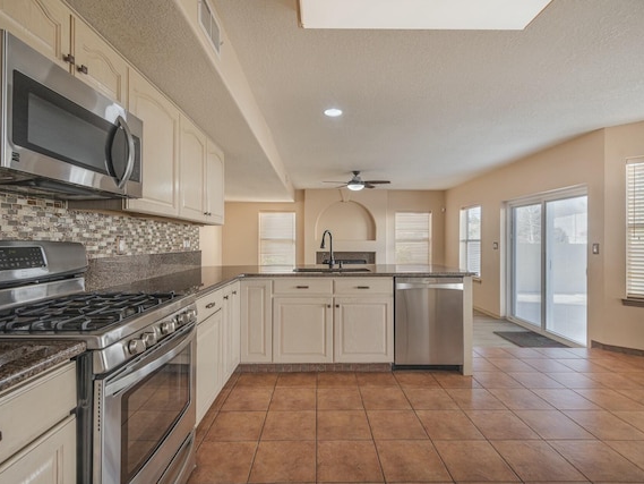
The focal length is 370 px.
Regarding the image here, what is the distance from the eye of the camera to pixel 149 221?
277cm

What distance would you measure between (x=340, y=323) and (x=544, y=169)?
354 centimetres

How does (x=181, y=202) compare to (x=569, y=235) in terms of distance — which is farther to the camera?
(x=569, y=235)

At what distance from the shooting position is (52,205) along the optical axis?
5.78 feet

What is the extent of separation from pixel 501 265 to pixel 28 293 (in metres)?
5.97

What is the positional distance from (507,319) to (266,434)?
4887 mm

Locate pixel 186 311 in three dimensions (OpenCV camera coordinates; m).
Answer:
(-0.65, 0.33, 1.76)

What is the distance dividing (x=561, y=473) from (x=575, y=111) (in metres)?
3.03

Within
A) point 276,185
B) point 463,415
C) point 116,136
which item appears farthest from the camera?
point 276,185

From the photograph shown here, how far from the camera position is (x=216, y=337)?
249 centimetres

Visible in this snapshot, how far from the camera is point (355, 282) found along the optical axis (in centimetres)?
322

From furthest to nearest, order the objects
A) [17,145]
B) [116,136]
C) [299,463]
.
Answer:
1. [299,463]
2. [116,136]
3. [17,145]

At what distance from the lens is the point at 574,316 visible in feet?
14.4

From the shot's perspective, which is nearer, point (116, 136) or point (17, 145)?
point (17, 145)

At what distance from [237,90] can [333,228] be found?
5.74 m

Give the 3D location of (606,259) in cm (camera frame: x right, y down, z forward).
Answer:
(300, 18, 389)

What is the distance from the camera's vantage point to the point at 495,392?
9.33 ft

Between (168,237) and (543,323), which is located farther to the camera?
(543,323)

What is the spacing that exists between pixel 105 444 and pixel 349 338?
92.6 inches

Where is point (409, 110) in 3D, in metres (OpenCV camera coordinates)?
(0.80, -1.21, 3.40)

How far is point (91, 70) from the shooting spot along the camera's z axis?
153 centimetres

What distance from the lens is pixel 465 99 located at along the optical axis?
123 inches

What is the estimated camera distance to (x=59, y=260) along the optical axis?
1677 millimetres
